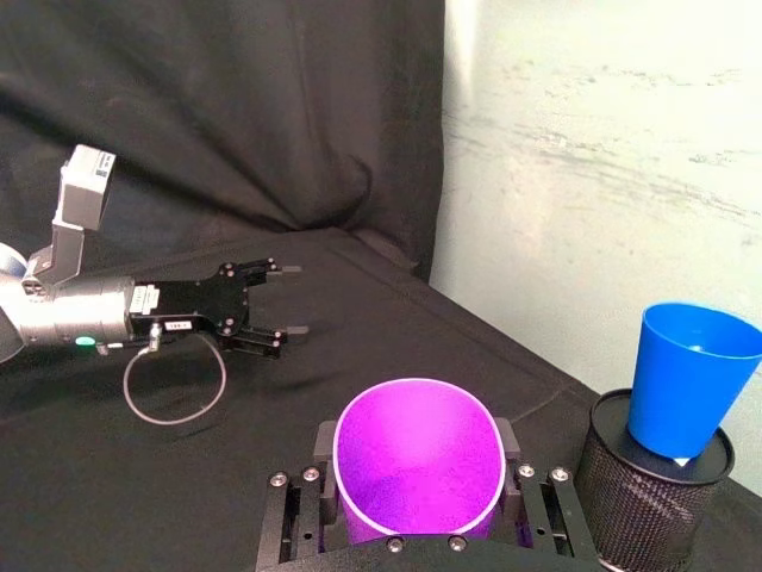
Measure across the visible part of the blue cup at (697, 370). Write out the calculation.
Physical size ≈ 9.4 cm
Edge pixels: (685, 457), (706, 307)
Apparent size = √((706 − 685)² + (457 − 307)²) = 151 px
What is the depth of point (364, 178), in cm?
83.1
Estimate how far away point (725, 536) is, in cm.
34.3
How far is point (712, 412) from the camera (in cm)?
26.1
